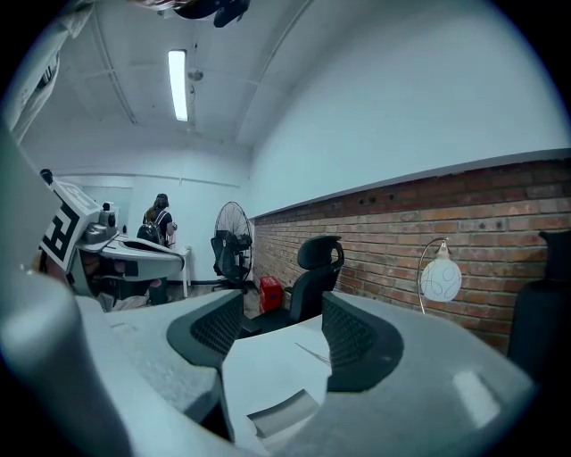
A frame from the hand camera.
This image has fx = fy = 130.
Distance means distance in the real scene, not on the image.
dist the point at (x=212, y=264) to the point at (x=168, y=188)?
Approx. 1.74 m
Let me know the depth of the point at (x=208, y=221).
Approx. 2.48 m
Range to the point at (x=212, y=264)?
Approx. 2.49 m
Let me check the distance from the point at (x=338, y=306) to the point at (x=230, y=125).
Approx. 3.15 m
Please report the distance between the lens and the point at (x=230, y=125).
Approx. 2.23 m
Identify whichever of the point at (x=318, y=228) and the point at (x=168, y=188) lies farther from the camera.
The point at (x=168, y=188)
